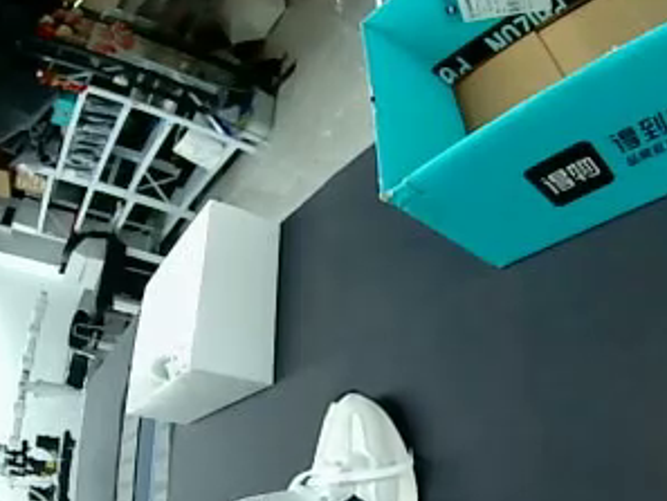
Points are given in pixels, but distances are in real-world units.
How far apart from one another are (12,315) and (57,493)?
1764 mm

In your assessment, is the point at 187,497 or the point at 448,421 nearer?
the point at 448,421

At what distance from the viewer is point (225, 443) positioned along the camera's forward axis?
769mm

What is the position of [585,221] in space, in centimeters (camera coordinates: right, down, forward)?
(21.2, -3.6, 36.5)

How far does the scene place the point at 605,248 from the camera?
0.356 meters

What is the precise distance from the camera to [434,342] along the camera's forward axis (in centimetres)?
47.4

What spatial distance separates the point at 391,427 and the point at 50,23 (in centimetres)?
355.4

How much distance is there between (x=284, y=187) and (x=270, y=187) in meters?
0.203

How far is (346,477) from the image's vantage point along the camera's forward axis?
1.320 feet

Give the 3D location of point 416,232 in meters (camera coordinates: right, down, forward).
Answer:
(0.098, -0.024, 0.561)

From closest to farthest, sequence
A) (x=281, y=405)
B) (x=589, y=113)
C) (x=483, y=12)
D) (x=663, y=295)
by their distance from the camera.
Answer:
(x=589, y=113)
(x=663, y=295)
(x=483, y=12)
(x=281, y=405)

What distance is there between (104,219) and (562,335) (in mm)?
4871

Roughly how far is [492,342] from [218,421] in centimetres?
58.9

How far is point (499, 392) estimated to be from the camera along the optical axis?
389 mm

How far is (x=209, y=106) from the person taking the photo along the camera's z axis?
3389mm

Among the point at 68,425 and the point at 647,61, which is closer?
the point at 647,61

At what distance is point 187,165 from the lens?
437.0cm

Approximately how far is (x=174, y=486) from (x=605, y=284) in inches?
37.75

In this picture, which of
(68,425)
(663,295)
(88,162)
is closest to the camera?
(663,295)

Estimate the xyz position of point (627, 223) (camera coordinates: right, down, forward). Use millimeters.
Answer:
(245, -38, 345)

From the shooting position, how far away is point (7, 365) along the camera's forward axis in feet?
11.513

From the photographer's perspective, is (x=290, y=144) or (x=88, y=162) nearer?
(x=290, y=144)

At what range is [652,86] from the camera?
239mm
